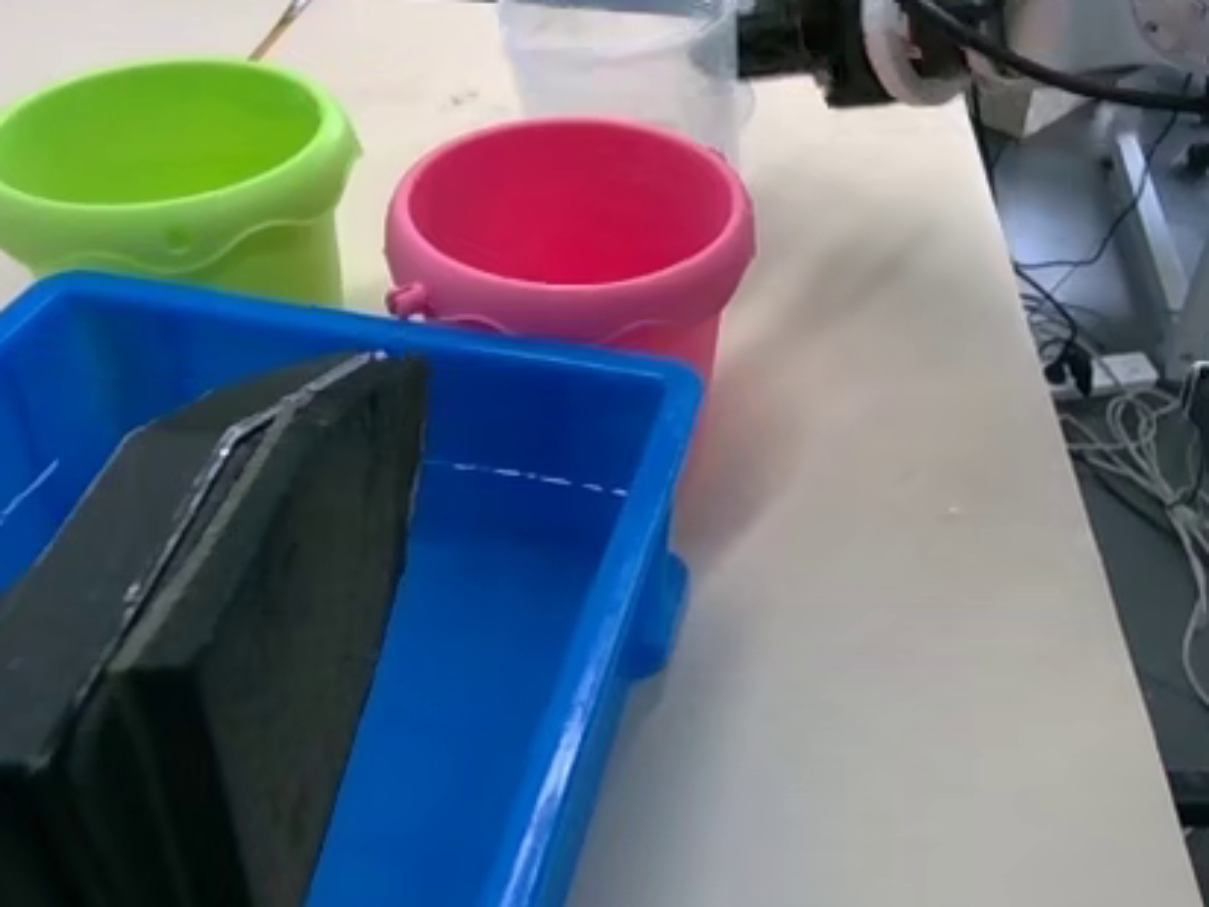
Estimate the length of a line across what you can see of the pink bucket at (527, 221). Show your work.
Physical size: about 10.6 cm
Edges: (396, 193), (743, 269)
Size in the image = sqrt((743 - 396)^2 + (269 - 193)^2) = 355 px
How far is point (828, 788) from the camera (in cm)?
30.8
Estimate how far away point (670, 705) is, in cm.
31.9
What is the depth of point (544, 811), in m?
0.21
